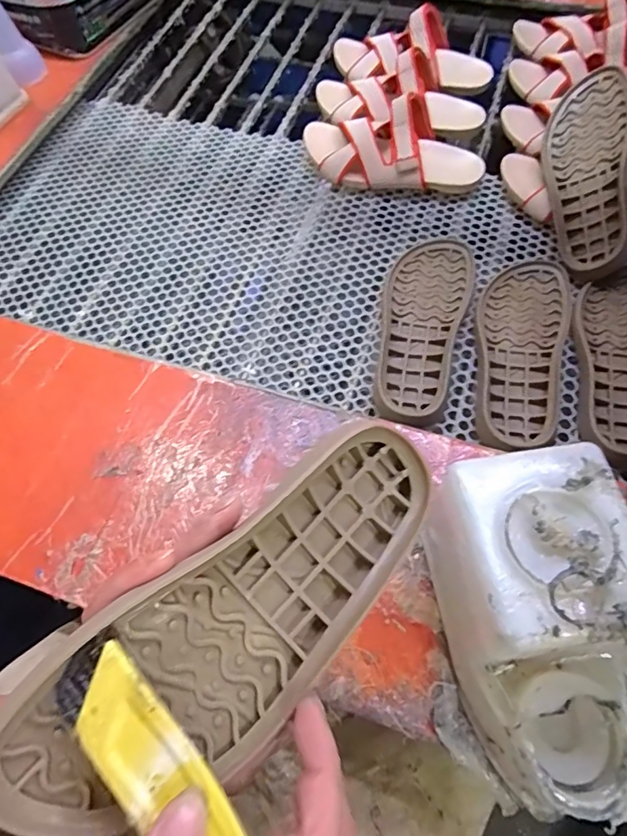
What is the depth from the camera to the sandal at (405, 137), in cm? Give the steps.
Edges: (306, 152), (483, 160)
True span across the view ≈ 23.0 cm
Apparent span = √((483 - 306)² + (160 - 152)²) = 177 px
Focal length ≈ 500 px
Distance = focal length × true span / apparent span = 500 × 23.0 / 177 = 65.0 cm
